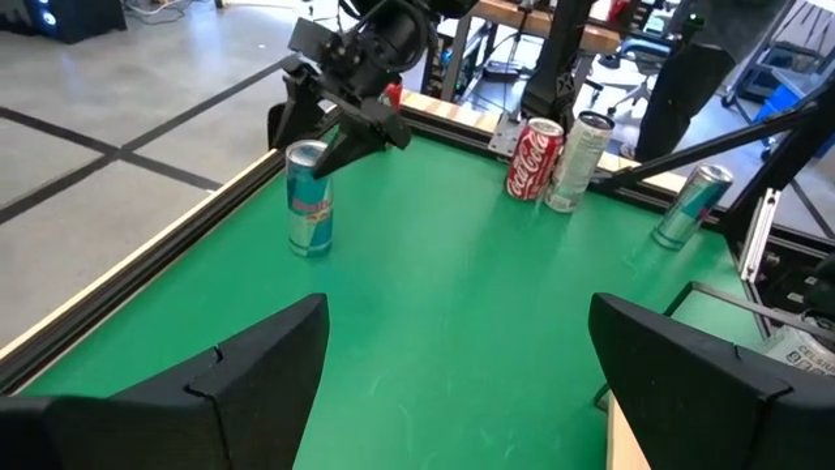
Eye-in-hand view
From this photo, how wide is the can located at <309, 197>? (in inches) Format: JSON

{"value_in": 1.9}

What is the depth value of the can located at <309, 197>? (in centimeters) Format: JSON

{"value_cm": 46.3}

